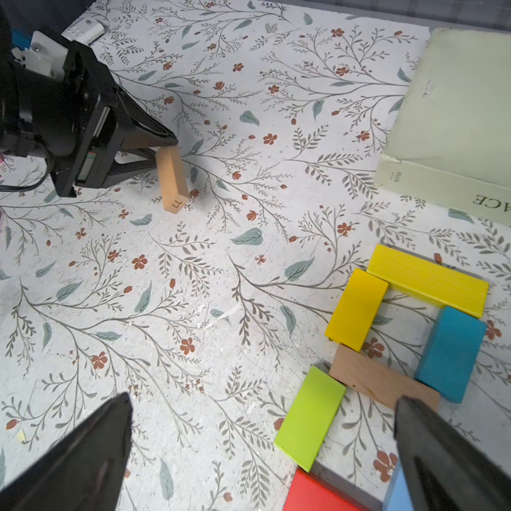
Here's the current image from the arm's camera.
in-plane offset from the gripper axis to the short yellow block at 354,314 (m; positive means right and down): (+0.071, +0.061)
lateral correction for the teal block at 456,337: right
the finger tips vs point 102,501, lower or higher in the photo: higher
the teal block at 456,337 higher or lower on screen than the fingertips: higher
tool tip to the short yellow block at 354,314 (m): 0.158
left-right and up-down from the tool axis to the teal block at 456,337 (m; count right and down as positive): (+0.143, +0.064)
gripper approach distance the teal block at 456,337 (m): 0.105
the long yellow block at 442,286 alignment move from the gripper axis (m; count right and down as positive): (+0.142, +0.040)
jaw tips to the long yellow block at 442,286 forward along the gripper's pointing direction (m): 0.135
